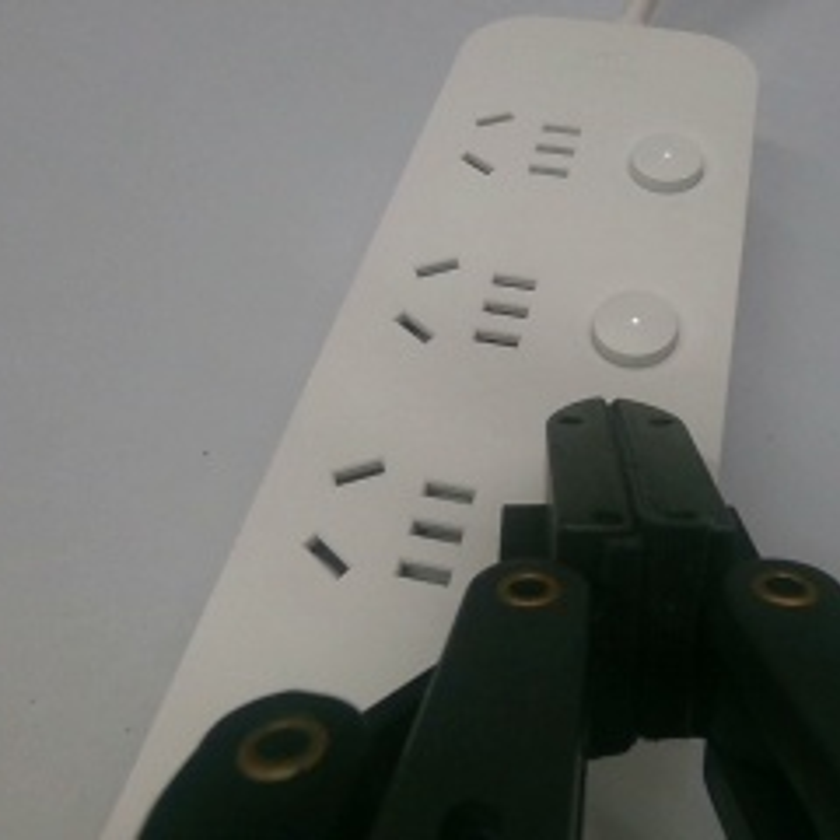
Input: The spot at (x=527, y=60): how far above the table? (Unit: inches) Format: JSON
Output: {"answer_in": 1.3}
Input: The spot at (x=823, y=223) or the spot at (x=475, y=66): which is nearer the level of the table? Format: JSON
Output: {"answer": "spot at (x=823, y=223)"}
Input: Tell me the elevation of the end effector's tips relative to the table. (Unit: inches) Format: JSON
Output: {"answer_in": 1.3}
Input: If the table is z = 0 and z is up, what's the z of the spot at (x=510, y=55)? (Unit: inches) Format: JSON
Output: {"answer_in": 1.3}
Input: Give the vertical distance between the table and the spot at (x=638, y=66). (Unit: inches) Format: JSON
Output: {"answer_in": 1.3}
